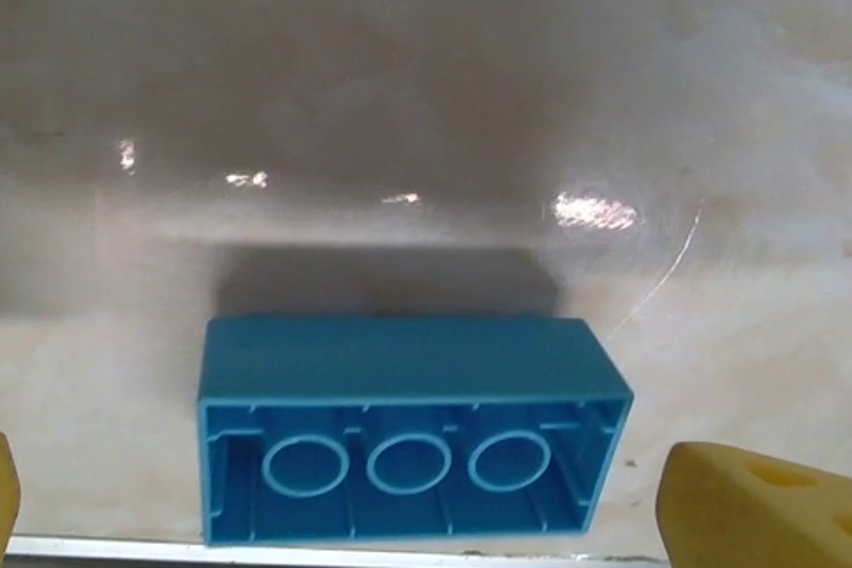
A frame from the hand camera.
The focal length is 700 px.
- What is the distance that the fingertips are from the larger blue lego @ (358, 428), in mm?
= 12
